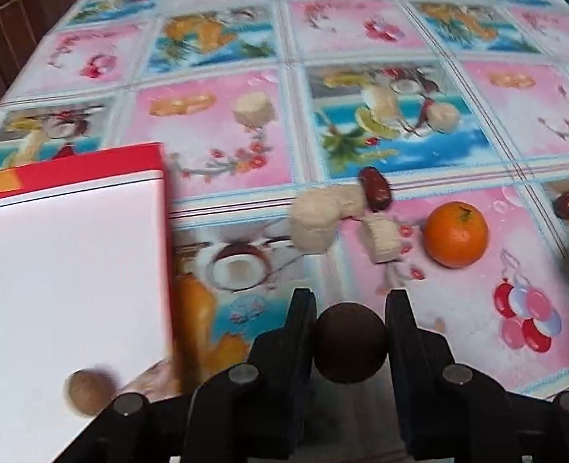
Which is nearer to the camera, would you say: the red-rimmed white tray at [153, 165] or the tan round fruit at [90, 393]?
The tan round fruit
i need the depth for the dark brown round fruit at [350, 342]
11.4 cm
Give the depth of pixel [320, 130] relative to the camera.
26.2 cm
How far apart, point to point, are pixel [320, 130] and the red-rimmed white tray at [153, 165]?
11.5 cm
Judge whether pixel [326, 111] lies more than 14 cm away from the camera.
Yes
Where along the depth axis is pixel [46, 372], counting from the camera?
16.7 cm
